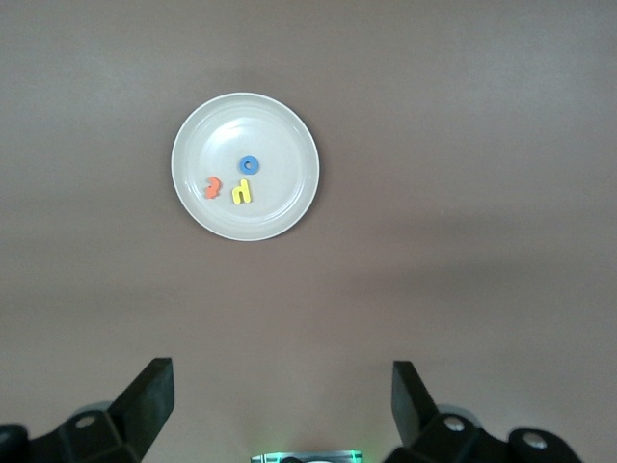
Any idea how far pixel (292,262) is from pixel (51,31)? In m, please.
Roughly 0.443 meters.
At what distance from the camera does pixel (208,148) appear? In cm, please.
Roughly 51.3 centimeters.
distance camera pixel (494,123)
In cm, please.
Roughly 52.2 centimeters.
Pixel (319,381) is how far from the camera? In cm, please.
Roughly 61.6 centimeters.
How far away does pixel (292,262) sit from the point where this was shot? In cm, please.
Roughly 56.4 centimeters.
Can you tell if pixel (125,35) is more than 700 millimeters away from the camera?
No.
